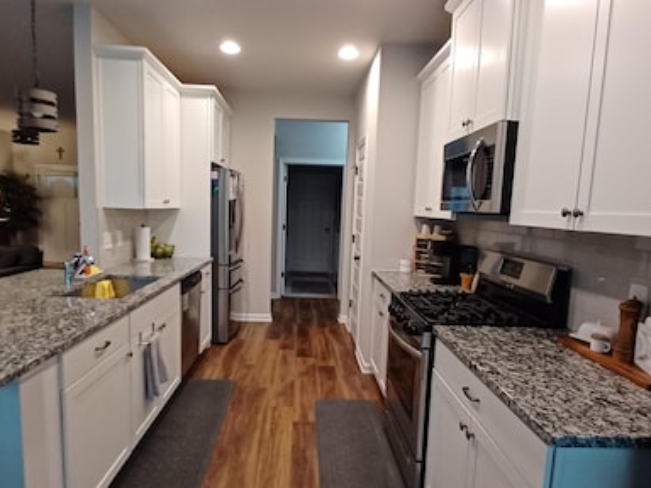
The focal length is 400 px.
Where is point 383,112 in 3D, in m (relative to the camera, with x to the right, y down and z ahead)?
(0.46, -1.03, 3.14)

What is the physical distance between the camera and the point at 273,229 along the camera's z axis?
507 cm

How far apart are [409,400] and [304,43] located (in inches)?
105

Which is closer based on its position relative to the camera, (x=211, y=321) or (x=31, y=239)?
(x=211, y=321)

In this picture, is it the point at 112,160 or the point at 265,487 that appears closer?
the point at 265,487

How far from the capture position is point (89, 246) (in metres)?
2.82

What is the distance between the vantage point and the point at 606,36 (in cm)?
119

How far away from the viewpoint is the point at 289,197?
745cm

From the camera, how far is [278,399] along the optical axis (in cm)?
291

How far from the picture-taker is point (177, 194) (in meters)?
3.58

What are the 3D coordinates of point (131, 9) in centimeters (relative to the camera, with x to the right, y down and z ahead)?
(-130, -157, 265)

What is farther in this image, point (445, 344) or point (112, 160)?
point (112, 160)

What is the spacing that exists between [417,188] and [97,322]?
2.30 meters

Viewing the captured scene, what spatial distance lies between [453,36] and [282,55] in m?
1.60

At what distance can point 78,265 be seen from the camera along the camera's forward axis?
2.36 meters

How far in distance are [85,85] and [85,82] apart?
0.07 ft

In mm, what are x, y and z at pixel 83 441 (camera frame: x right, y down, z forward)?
(-965, 789, 1580)

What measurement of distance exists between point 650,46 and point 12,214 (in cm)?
925

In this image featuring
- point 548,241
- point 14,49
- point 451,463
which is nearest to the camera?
point 451,463

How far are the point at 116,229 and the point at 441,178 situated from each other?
2.45 meters

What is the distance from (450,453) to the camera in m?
1.54

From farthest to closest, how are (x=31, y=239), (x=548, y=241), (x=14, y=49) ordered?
(x=31, y=239) > (x=14, y=49) > (x=548, y=241)

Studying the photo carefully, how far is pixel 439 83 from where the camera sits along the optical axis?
264 cm
